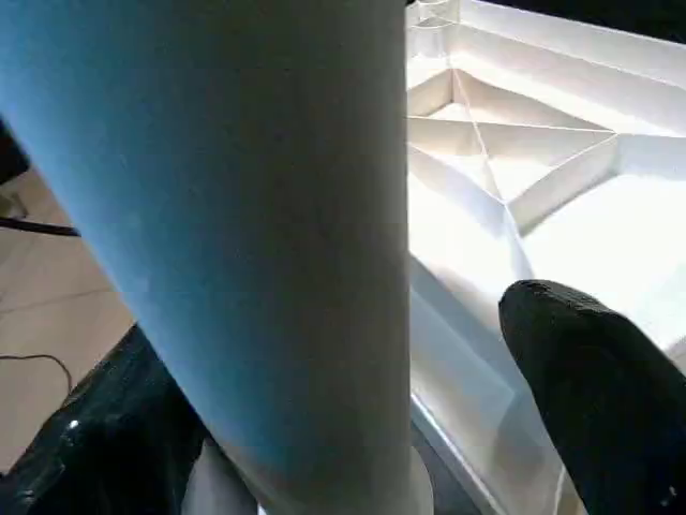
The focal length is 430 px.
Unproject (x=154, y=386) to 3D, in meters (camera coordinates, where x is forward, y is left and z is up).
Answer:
(0.062, 0.028, -0.019)

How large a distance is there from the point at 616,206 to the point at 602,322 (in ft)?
1.014

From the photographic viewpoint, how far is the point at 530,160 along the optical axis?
0.362 metres

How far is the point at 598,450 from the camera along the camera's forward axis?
2.62 inches

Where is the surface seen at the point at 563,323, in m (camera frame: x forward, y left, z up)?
(0.073, -0.039, -0.011)

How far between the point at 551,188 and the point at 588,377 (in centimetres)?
29.3

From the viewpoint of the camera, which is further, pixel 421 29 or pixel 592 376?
pixel 421 29

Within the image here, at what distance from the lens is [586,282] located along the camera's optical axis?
0.913 ft

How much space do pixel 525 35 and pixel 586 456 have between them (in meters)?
0.534

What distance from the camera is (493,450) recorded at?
0.227 meters

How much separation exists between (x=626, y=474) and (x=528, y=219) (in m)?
0.283

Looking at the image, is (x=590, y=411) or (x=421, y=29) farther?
(x=421, y=29)

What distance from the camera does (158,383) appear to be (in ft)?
0.205

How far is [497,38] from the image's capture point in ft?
1.624

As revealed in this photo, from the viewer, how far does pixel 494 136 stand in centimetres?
37.0

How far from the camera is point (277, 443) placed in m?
0.067

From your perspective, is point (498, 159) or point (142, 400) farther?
point (498, 159)

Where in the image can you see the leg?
(268, 235)
